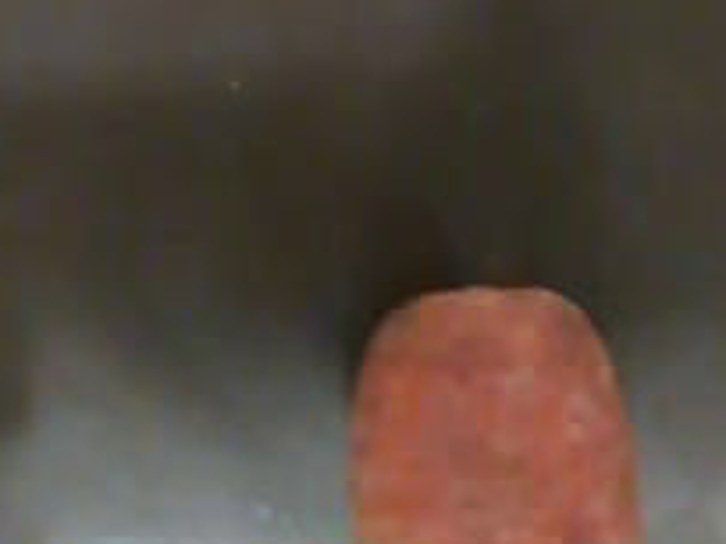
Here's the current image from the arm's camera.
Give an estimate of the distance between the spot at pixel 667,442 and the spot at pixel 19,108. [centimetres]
8.1
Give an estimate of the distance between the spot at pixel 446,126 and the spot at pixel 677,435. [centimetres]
4.5
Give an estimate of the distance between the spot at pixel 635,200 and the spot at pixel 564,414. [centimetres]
3.6
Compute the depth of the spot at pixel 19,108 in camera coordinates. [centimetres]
12.3
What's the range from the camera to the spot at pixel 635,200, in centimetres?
13.0
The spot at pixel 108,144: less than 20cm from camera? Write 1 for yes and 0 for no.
1
